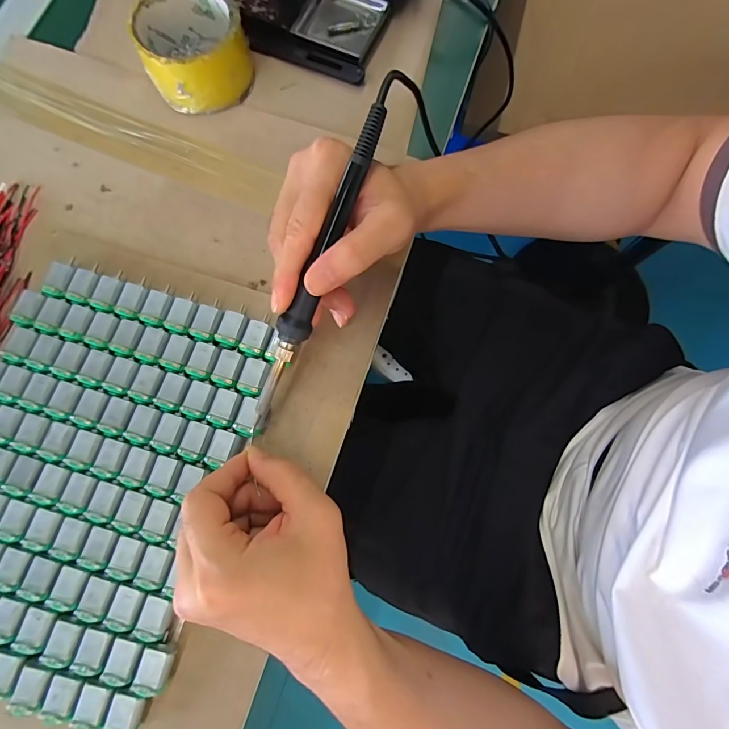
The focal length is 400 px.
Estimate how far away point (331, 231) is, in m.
0.24
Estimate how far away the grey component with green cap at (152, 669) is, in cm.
25.1
